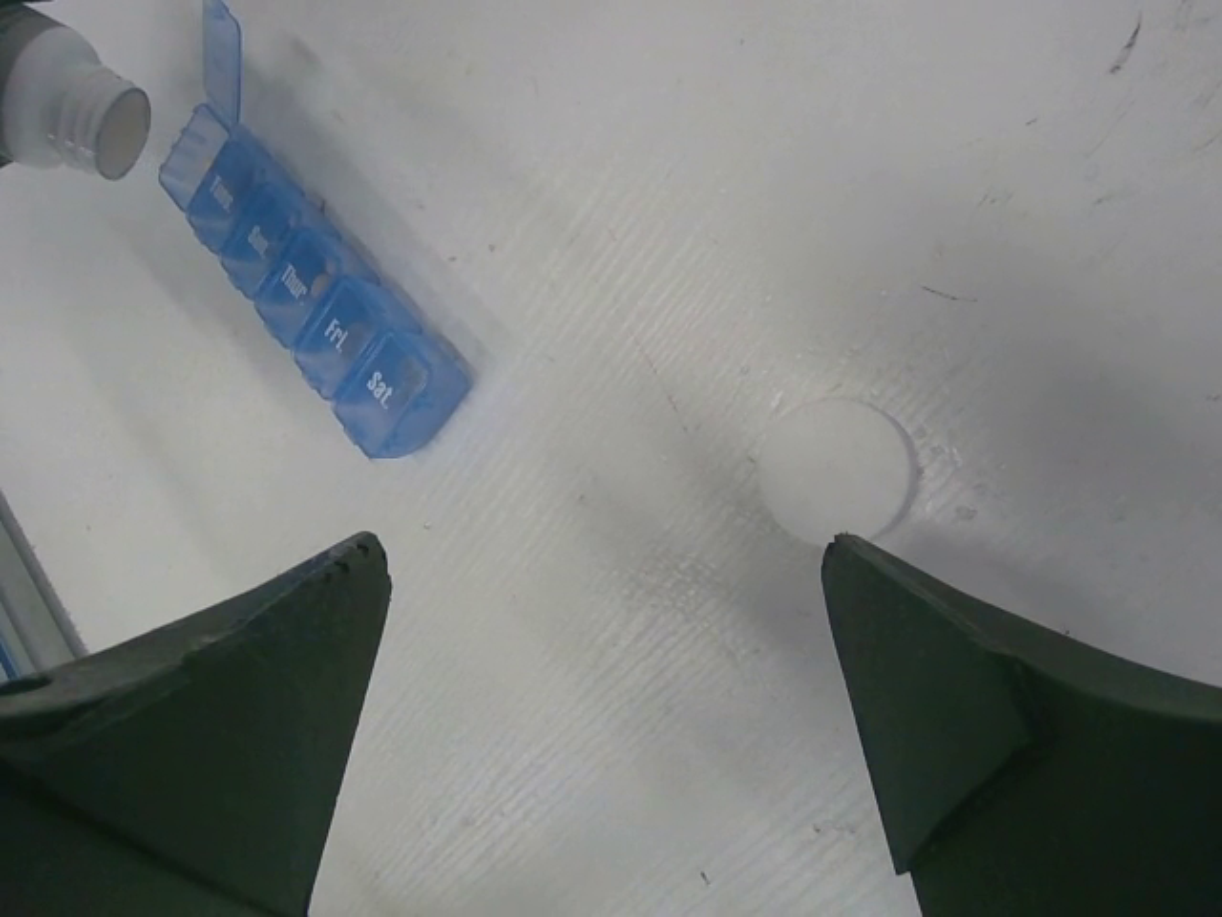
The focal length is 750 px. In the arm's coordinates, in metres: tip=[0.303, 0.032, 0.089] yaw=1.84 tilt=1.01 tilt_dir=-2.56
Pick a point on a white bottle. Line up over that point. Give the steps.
White bottle: pixel (69, 113)
Spot straight below the gripper: (717, 538)
Error right in the image ≈ -0.205 m
Error up in the image ≈ 0.141 m
Image right, in the arm's axes = (cos(yaw), sin(yaw)) = (cos(1.84), sin(1.84)) = (-0.266, 0.964)
Image up, in the arm's axes = (-sin(yaw), cos(yaw)) = (-0.964, -0.266)
Move = error right · image right + error up · image up = -0.205 · (-0.266, 0.964) + 0.141 · (-0.964, -0.266) = (-0.081, -0.235) m
New position = tip + move = (0.303, 0.032) + (-0.081, -0.235) = (0.222, -0.203) m
Length of the move = √((-0.081)² + (-0.235)²) = 0.249 m
Lined up already (within 0.02 m)? 0.249 ≥ 0.02, so no
